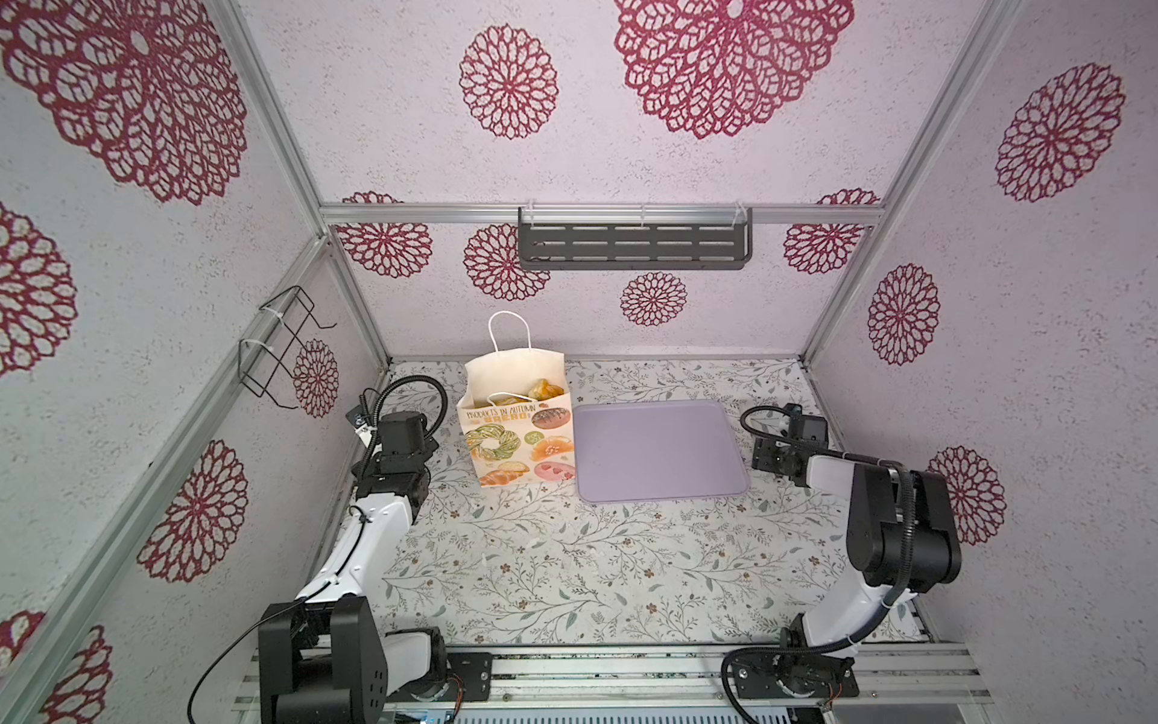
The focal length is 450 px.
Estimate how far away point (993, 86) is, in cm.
73.5
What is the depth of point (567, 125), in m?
0.832
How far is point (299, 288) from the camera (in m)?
0.847
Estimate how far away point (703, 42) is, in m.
0.736
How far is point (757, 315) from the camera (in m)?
1.182
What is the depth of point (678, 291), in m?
1.129
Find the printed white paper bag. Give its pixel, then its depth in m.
(517, 417), 0.831 m
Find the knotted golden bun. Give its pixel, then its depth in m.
(542, 390), 0.901 m
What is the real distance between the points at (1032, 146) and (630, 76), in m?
0.622
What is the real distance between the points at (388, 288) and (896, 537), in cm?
110.4
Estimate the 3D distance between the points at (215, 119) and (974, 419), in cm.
133.3
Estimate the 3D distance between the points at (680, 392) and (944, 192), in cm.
64.4
